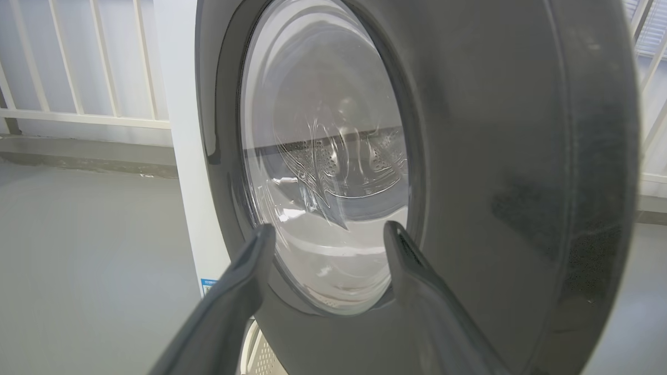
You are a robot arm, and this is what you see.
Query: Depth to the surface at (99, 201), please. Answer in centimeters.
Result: 104.4 centimeters.
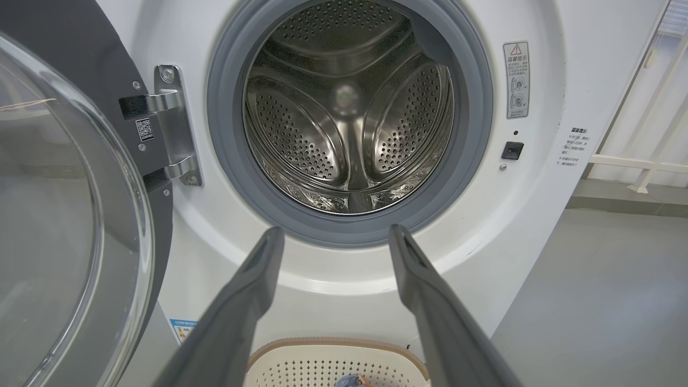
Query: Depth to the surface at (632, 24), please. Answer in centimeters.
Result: 24.2 centimeters.
